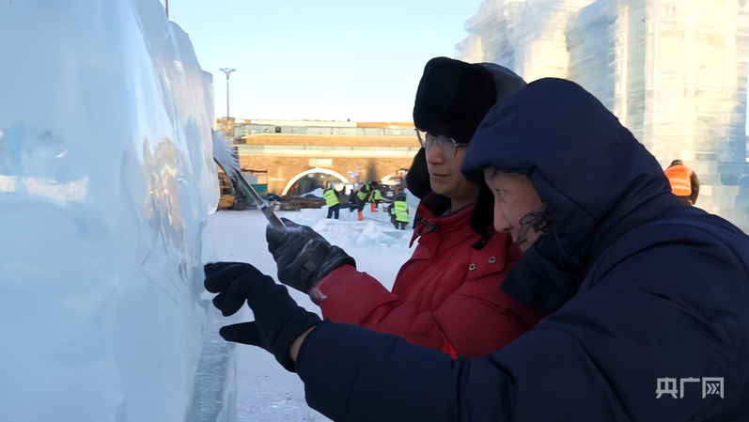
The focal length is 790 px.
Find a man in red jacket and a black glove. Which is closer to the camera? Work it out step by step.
Man in red jacket: at (443, 232), depth ≈ 164.3 cm
Black glove: at (263, 306), depth ≈ 127.7 cm
Compare the depths: 127.7 < 164.3
Answer: black glove
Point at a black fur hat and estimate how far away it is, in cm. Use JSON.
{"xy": [459, 116], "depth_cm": 163.6}
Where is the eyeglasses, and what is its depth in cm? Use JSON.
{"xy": [440, 141], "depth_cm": 166.7}
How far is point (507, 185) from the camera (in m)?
1.34
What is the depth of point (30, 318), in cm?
119.2
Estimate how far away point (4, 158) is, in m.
1.23
